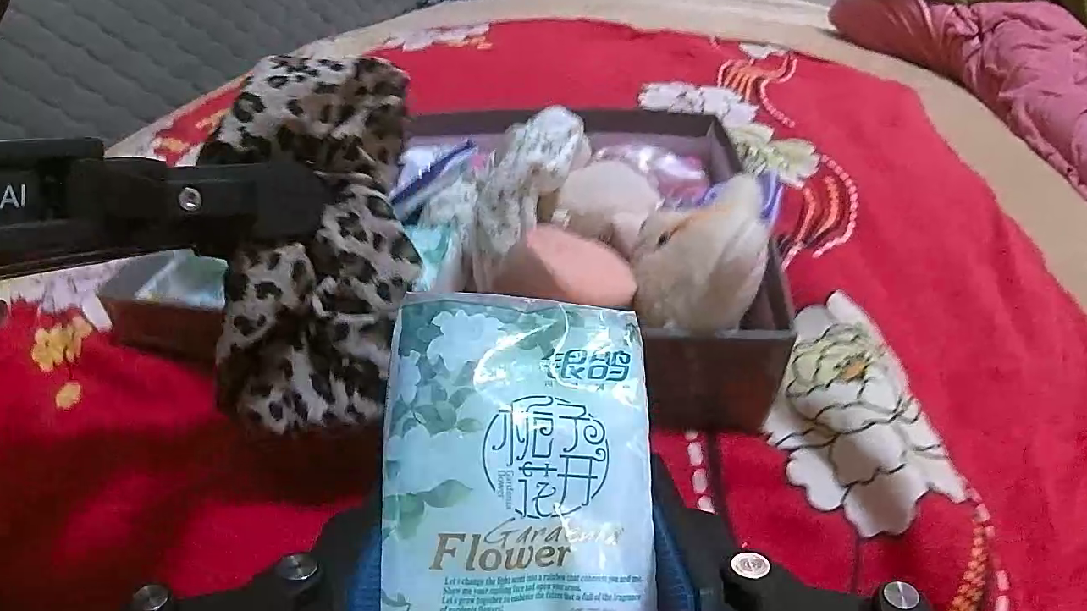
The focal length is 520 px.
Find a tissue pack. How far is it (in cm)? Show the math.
Location: (517, 495)
Edges: (381, 482), (650, 493)
Size in pixels = √((650 - 381)² + (493 - 482)²) = 269 px
Physical size ≈ 5.1 cm
Distance from the camera = focal length · physical size / size in pixels = 520 · 5.1 / 269 = 9.9 cm
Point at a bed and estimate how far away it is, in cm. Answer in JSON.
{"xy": [920, 343], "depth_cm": 18.2}
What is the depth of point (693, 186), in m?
0.229
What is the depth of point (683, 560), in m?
0.080
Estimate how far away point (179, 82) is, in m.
0.616
